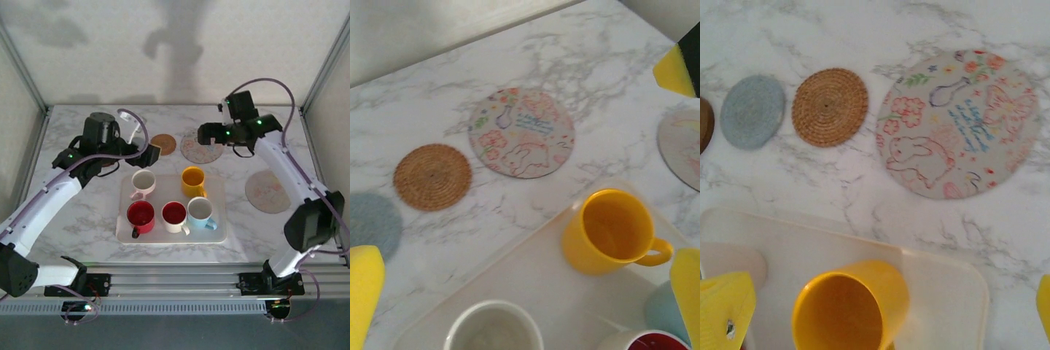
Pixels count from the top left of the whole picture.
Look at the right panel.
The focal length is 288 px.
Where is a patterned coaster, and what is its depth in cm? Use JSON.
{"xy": [957, 122], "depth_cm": 32.6}
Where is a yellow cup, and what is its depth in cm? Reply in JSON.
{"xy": [851, 307], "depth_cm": 30.9}
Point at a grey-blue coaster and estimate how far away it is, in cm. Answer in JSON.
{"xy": [753, 111], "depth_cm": 39.7}
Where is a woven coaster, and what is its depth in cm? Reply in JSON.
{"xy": [830, 106], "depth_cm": 36.8}
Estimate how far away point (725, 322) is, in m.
0.079
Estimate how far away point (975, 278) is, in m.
0.291
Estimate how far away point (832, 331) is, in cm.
27.0
